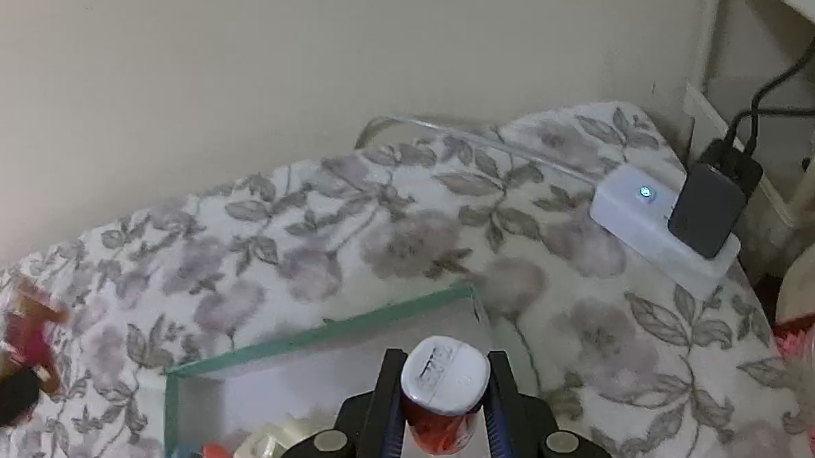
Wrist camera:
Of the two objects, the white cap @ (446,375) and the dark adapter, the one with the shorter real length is the white cap.
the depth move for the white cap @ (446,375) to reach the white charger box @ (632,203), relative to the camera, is farther
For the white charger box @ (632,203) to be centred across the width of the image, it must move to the left.
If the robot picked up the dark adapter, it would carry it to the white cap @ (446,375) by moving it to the left in the frame.
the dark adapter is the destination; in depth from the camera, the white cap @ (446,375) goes farther
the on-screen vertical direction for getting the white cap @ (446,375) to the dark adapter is up
